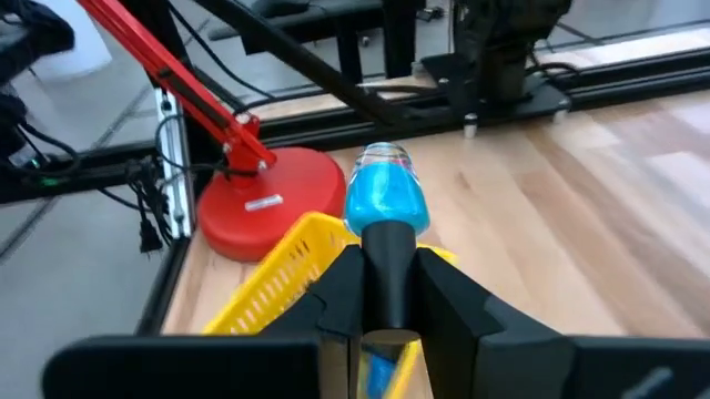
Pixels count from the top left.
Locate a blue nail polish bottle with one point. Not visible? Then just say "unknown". (385, 197)
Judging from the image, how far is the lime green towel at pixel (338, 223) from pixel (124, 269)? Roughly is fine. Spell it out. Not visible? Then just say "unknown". unknown
